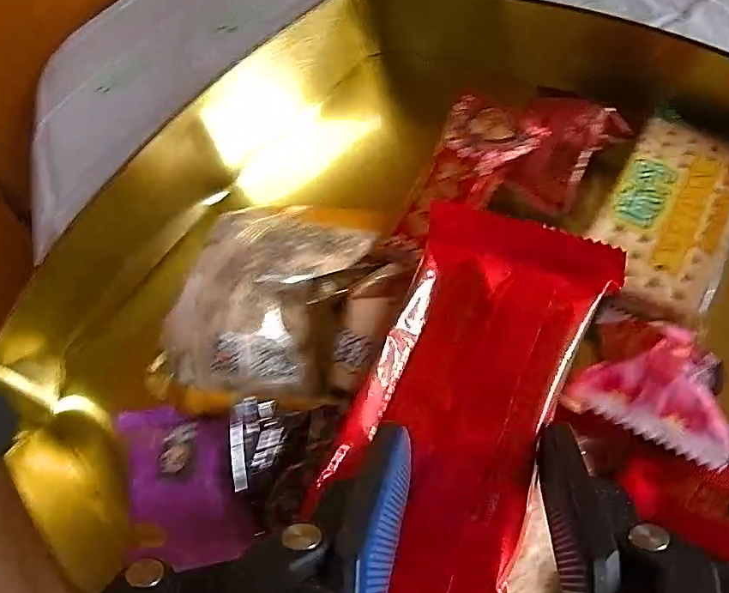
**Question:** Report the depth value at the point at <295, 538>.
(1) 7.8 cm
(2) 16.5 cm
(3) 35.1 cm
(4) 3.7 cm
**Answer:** (1) 7.8 cm

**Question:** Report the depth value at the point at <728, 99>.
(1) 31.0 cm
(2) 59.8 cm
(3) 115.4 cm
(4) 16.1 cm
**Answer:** (4) 16.1 cm

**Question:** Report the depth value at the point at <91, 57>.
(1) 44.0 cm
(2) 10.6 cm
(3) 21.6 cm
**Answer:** (1) 44.0 cm

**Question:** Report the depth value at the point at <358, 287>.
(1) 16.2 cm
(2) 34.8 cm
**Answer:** (1) 16.2 cm

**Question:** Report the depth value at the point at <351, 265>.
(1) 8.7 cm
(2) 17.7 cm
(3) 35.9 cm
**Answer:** (2) 17.7 cm

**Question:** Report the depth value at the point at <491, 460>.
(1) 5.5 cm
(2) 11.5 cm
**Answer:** (2) 11.5 cm

